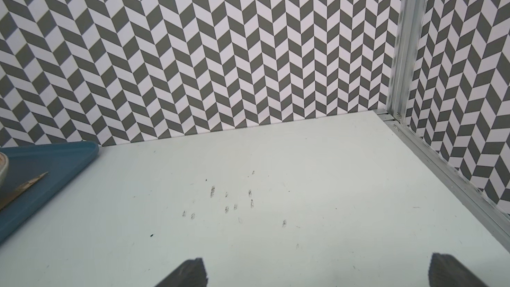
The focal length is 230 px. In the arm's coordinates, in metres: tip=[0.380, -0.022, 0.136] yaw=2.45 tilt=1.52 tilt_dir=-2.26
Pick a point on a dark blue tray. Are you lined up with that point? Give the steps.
Dark blue tray: at (41, 189)
Spot straight below the gripper: below the picture
Gap right in the picture: about -0.359 m
Gap up in the picture: about 0.184 m
Picture right, in the arm's axes = (cos(yaw), sin(yaw)) = (cos(2.45), sin(2.45)) = (-0.770, 0.638)
Picture up, in the arm's axes = (-sin(yaw), cos(yaw)) = (-0.638, -0.770)
Move = gap right * picture right + gap up * picture up = -0.359 * (-0.770, 0.638) + 0.184 * (-0.638, -0.770) = (0.159, -0.371) m
New position = tip + move = (0.380, -0.022) + (0.159, -0.371) = (0.539, -0.393) m
Distance to move = sqrt(0.159^2 + (-0.371)^2) = 0.404 m
Lined up (within 0.02 m)? 0.404 >= 0.02, so no
